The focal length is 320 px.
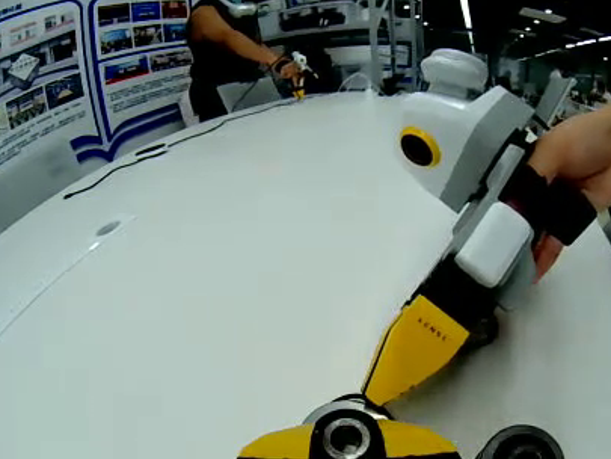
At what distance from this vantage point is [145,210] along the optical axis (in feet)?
1.37

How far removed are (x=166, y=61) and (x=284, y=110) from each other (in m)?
1.72

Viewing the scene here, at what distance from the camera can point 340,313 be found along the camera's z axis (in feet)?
0.65

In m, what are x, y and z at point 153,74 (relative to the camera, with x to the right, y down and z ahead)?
(-1.183, -1.226, 2.062)

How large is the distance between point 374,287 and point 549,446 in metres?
0.15

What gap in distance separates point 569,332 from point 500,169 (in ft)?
0.41

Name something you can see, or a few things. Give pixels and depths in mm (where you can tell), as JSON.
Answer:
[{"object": "rubber ring", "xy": [328, 415]}, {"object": "metal wheel", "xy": [346, 444], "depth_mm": 107}]

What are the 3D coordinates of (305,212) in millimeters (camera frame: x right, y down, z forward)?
(0, -18, 333)

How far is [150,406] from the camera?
147mm

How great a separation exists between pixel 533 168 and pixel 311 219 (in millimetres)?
218

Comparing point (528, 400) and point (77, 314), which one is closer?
point (528, 400)

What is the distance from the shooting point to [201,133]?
93.3 centimetres

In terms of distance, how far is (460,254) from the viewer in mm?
120

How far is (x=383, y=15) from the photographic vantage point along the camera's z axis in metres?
2.33

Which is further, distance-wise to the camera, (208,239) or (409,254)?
(208,239)

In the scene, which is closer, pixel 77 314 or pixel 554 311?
pixel 554 311

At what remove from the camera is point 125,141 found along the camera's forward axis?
2029 mm

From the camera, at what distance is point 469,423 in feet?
0.38
